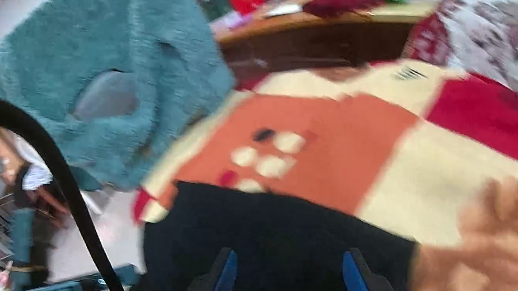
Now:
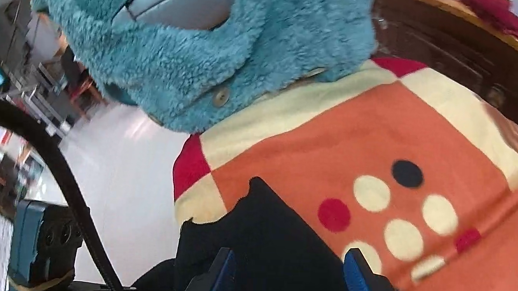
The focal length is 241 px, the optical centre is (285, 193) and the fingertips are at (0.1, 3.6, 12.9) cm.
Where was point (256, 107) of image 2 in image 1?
[170, 149]
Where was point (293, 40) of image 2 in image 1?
[178, 99]
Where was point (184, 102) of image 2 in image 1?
[126, 165]
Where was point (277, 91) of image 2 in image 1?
[179, 135]
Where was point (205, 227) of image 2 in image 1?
[161, 226]
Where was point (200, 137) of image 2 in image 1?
[141, 184]
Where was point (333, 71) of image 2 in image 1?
[209, 108]
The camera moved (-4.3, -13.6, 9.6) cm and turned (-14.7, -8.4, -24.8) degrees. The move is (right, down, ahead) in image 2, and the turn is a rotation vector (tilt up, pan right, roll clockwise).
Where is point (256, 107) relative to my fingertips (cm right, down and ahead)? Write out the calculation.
Same point in image 1: (170, 149)
Lens distortion: too large to triangulate
Depth by eye ≈ 28.2 cm
Right of the camera ≈ -3.5 cm
Down from the camera ≈ -10.6 cm
From the fingertips = (right, down, depth) − fingertips = (-3.5, -10.6, 28.2) − (0.1, 3.6, 12.9) = (-3.6, -14.2, 15.3) cm
Between the fingers? no
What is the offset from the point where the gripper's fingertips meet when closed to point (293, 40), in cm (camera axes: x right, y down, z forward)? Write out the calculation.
Same point in image 1: (178, 99)
Lens distortion: too large to triangulate
Depth by eye ≈ 23.1 cm
Right of the camera ≈ 0.9 cm
Down from the camera ≈ -17.1 cm
From the fingertips = (right, down, depth) − fingertips = (0.9, -17.1, 23.1) − (0.1, 3.6, 12.9) = (0.8, -20.7, 10.2) cm
Between the fingers? no
